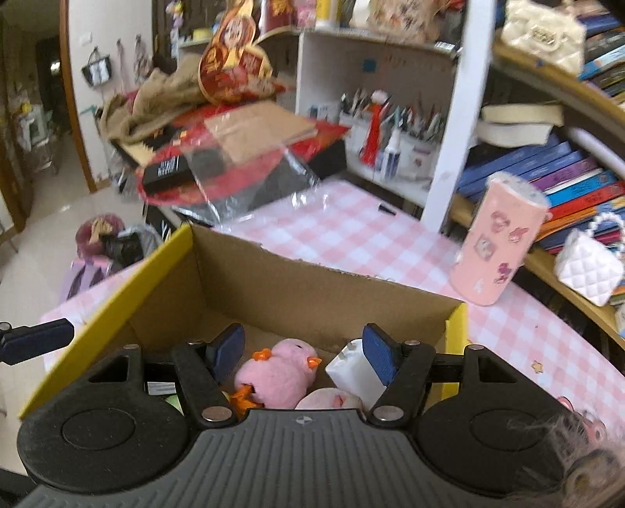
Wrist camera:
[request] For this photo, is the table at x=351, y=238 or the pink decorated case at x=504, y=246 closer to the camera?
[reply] The pink decorated case.
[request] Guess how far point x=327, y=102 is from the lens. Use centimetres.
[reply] 68.3 cm.
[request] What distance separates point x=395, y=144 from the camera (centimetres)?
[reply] 53.3 cm.
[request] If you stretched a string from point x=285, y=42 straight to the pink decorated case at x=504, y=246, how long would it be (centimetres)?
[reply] 67.9 cm.
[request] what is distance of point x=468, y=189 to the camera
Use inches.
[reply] 17.8 in.
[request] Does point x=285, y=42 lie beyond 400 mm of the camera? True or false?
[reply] True.
